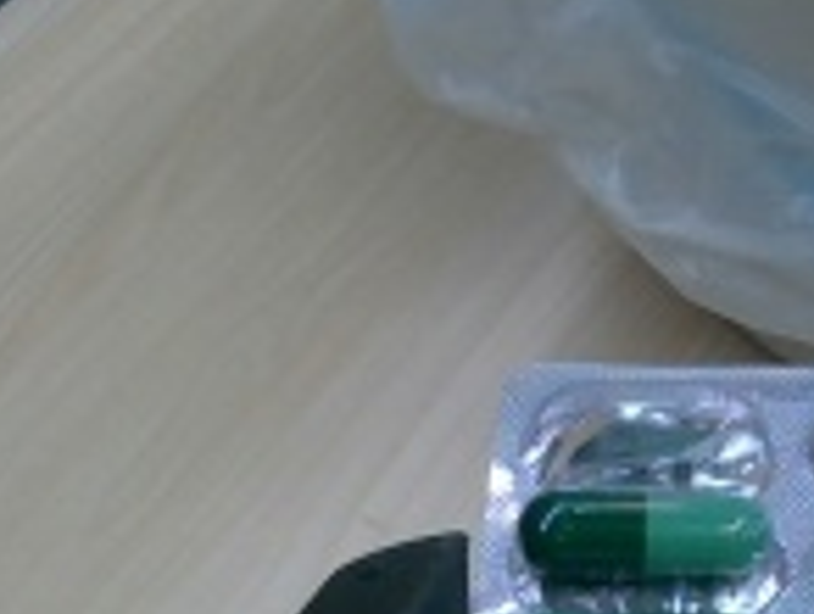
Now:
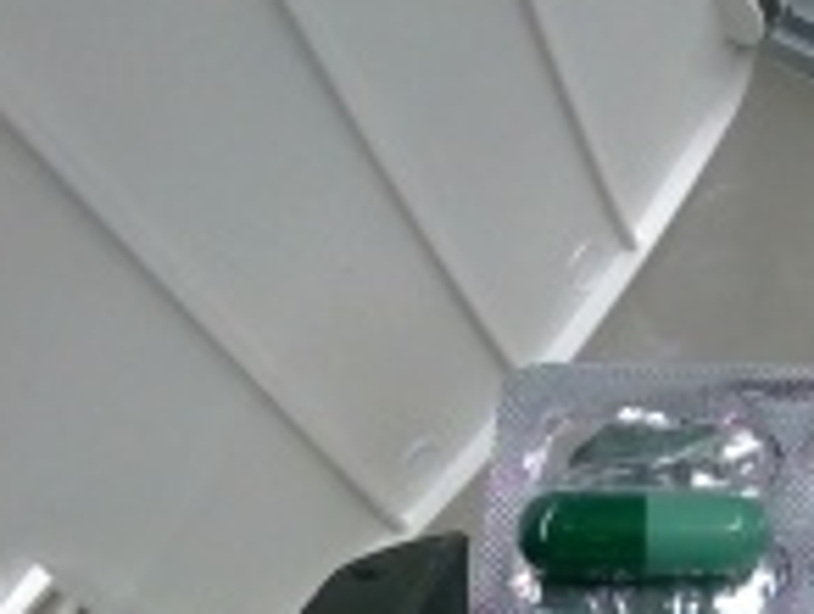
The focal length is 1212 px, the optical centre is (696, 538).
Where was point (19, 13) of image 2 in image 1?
out of view
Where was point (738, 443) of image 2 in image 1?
moved
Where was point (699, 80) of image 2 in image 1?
out of view
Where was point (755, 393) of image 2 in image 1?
moved
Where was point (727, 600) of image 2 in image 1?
moved
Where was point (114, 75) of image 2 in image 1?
out of view
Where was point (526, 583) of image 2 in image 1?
moved
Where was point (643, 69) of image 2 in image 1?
out of view
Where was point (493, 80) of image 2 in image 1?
out of view
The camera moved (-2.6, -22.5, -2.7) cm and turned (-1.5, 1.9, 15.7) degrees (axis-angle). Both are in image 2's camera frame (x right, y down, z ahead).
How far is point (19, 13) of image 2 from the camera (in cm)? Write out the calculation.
Same point in image 1: out of view, so can't triangulate
Depth ≈ 11.8 cm
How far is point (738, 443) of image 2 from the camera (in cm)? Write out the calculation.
Same point in image 1: it moved, so can't triangulate
Depth ≈ 9.5 cm
